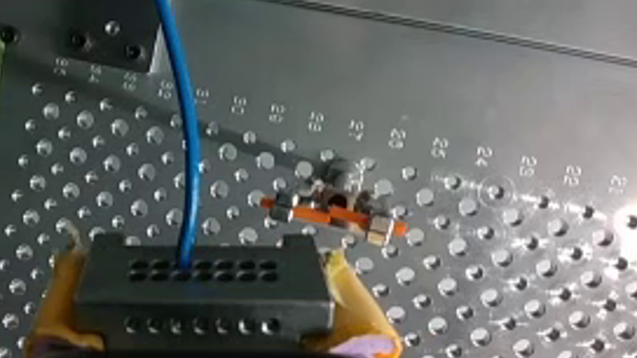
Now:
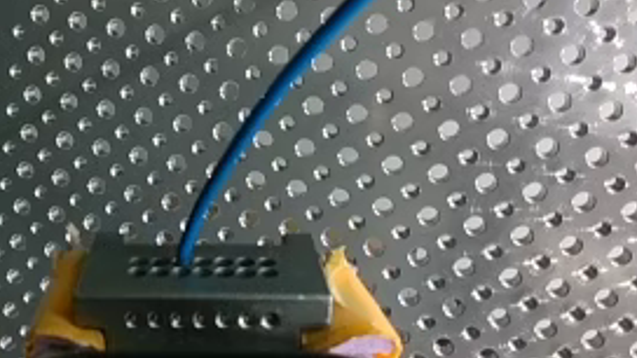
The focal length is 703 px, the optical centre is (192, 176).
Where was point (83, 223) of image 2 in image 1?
out of view
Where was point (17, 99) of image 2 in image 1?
[3, 291]
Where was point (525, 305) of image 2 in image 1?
out of view
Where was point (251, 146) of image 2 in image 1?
hidden
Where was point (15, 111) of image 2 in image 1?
[0, 300]
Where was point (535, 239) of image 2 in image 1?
out of view
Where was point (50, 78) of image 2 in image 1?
[35, 274]
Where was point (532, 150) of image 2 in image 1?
out of view
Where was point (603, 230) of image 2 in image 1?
out of view
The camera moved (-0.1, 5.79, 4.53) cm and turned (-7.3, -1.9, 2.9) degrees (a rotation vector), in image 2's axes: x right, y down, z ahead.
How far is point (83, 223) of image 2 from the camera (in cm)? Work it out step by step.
In image 1: out of view, so can't triangulate
Estimated depth ≈ 36.6 cm
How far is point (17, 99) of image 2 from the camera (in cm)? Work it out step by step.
In image 1: (3, 291)
Lens distortion: small
Without the rotation = (3, 291) rotated by (7.3, 1.9, -2.9) degrees = (34, 208)
Shift in y = 208 - 99 = 109 px
Pixels from centre = 208 - 176 = 32 px
Depth = (focal length × move down - pixels from centre × move ahead) / shift = (703 × 5.79 - 32 × 4.53) / 109 = (4070.37 - 144.96) / 109 = 3925.41 / 109 = 36.0 cm
